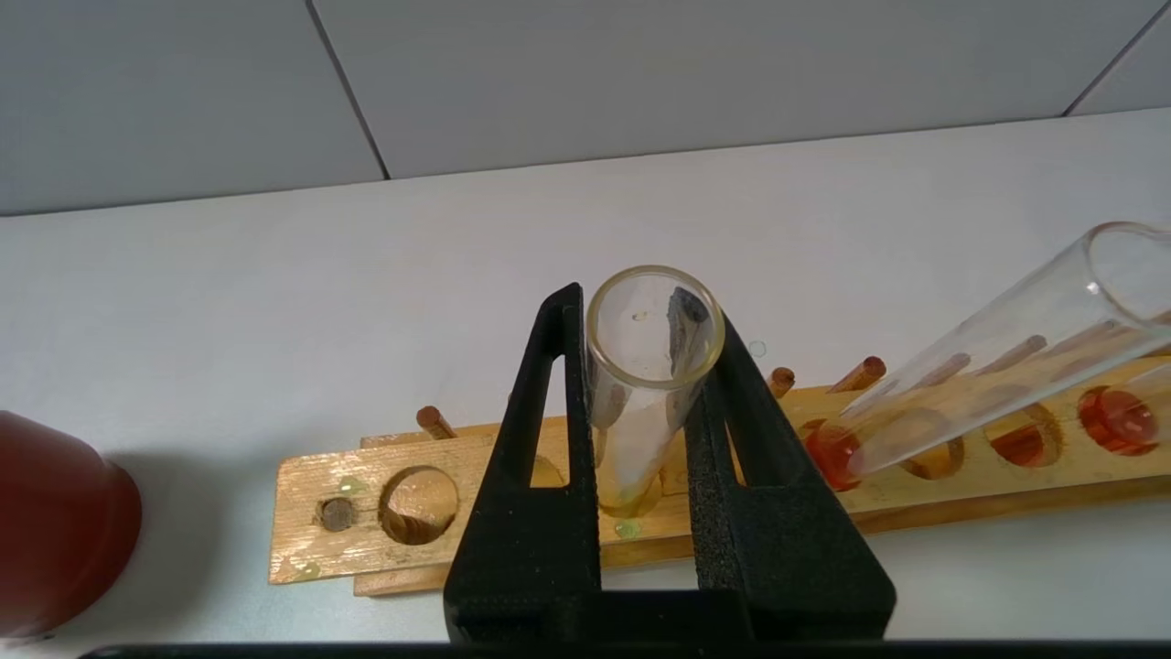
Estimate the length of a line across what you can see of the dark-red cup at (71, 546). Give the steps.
Real span ≈ 7.3 cm
Edge pixels: (71, 437), (71, 618)
Span in pixels = 618 - 437 = 181 px
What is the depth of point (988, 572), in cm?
23.8
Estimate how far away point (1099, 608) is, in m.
0.230
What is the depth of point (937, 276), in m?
0.303
